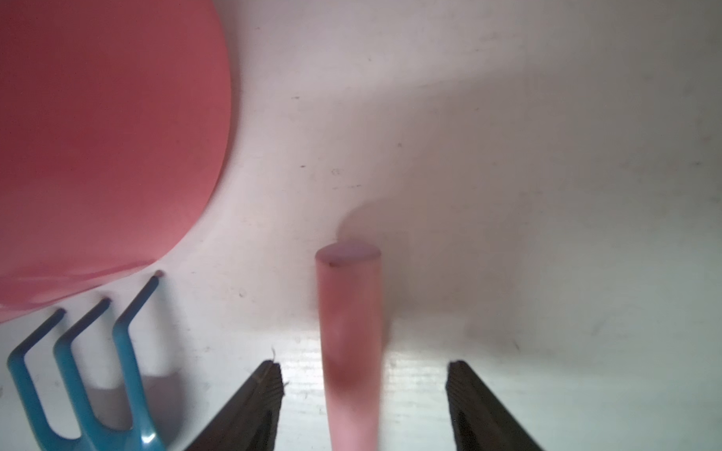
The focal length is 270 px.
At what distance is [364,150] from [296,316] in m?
0.075

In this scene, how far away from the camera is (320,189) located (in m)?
0.112

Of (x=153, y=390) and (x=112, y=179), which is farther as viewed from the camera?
(x=153, y=390)

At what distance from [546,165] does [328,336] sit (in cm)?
10.0

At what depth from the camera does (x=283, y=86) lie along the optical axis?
110 mm

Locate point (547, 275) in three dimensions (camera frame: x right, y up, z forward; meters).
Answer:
(0.072, -0.018, 0.102)

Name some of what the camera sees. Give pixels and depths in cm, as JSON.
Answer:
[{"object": "pink handle", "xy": [349, 316], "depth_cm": 9.3}]

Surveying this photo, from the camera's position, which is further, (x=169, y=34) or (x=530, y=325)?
(x=530, y=325)

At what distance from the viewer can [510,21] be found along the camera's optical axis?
3.72 inches

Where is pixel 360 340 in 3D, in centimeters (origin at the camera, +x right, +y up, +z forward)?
(0.0, -3.8, 9.5)

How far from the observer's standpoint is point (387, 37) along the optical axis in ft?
0.333

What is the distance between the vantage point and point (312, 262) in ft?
0.384

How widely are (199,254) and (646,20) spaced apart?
194mm

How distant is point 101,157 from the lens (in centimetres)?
6.7

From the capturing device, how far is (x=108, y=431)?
4.77 inches

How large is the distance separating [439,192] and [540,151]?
0.039 meters

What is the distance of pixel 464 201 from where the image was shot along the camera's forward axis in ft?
0.340

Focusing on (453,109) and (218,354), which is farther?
(218,354)
